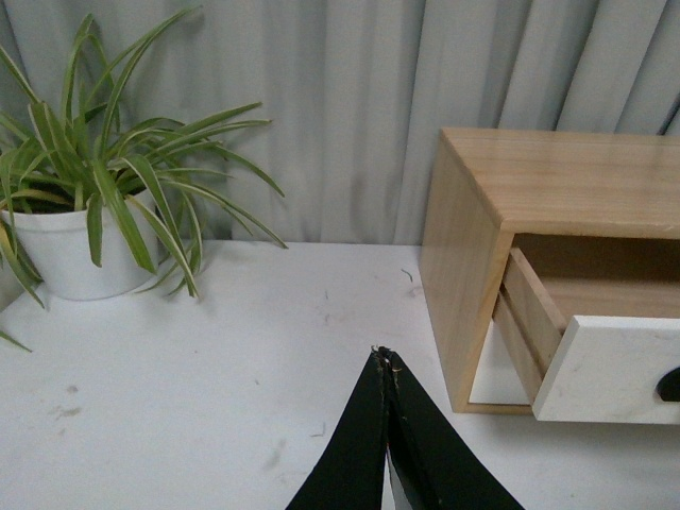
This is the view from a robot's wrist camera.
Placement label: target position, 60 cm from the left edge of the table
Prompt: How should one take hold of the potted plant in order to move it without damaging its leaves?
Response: Grasp the pot, not the leaves

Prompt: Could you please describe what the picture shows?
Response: A green plant in a white pot and a light wooden cabinet with an open, white-fronted drawer stand on a white surface before a pale curtain, with a dark gripper in the foreground.

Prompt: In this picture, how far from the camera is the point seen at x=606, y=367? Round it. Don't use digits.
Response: Twenty-four centimetres.

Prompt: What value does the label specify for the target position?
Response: 60 cm

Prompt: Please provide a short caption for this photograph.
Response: Potted plant and wooden cabinet on a white surface

